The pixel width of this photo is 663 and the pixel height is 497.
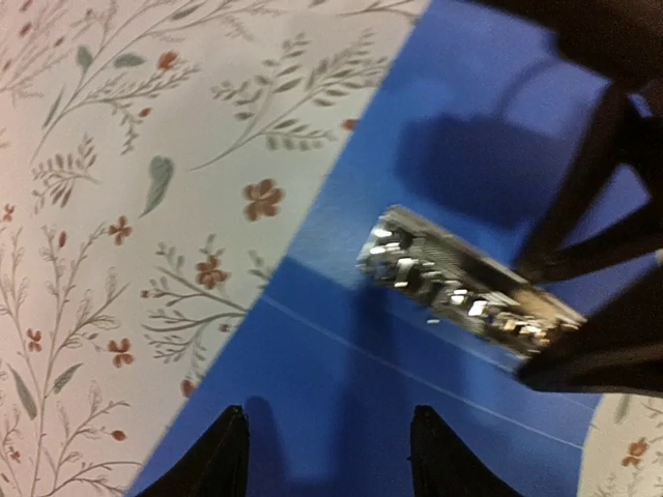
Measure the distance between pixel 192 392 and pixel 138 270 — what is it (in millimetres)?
57

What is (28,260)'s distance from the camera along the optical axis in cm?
14.2

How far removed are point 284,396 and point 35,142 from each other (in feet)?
0.637

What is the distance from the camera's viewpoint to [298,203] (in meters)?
0.137

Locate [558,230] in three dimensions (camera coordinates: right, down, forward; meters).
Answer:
(0.079, -0.004, 0.104)

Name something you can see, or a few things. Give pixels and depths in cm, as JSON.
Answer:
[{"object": "clip", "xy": [457, 285], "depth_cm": 12.4}]

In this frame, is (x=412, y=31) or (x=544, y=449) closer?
(x=544, y=449)

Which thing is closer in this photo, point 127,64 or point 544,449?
point 544,449

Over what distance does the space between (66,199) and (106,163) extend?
0.030m

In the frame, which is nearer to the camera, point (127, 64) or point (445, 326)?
point (445, 326)

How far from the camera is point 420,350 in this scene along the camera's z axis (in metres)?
0.128

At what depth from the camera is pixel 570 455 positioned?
4.60 inches

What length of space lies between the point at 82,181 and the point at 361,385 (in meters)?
0.160

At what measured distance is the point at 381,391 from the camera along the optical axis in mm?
127

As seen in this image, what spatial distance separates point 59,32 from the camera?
0.161m

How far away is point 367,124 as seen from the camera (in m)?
0.139

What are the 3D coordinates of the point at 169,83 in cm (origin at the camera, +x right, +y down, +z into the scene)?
(-7.7, -7.8, 14.8)

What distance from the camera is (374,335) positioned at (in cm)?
12.9
